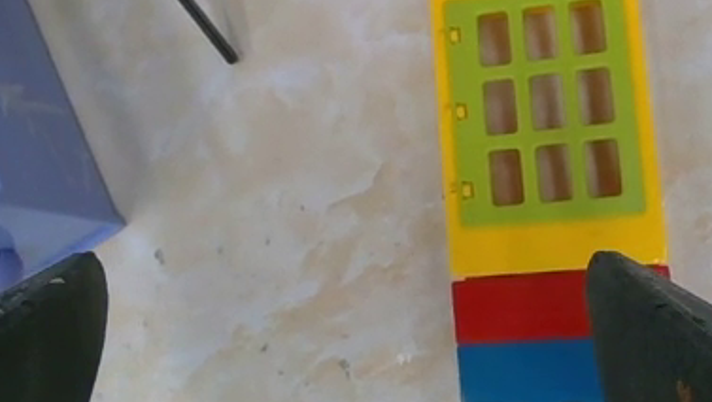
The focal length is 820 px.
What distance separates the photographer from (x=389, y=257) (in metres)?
0.292

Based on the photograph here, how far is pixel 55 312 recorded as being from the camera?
0.408 feet

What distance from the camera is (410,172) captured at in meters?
0.292

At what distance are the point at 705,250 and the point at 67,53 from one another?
0.257m

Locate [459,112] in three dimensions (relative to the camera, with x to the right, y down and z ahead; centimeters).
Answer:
(3.2, -2.8, 25.3)

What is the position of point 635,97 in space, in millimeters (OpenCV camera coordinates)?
(83, -31, 239)

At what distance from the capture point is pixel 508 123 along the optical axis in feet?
0.818

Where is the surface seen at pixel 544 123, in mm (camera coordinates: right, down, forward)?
(57, -24, 246)

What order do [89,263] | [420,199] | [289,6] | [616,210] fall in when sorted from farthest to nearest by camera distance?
[289,6]
[420,199]
[616,210]
[89,263]

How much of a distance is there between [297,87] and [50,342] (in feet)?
0.645

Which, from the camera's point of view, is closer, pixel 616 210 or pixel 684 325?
pixel 684 325

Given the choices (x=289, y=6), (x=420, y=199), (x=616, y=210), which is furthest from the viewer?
(x=289, y=6)

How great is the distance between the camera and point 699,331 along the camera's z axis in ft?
0.344

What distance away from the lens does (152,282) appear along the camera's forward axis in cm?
31.8

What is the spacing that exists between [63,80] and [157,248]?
0.277 ft

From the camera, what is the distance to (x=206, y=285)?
31.1cm

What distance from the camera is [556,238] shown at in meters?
0.243

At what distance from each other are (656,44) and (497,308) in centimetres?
10.6

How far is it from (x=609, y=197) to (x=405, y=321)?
86 millimetres

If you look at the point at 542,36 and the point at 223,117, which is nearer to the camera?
the point at 542,36

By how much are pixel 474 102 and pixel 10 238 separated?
165mm

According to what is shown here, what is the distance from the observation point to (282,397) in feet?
0.979

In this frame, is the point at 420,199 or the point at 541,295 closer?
the point at 541,295
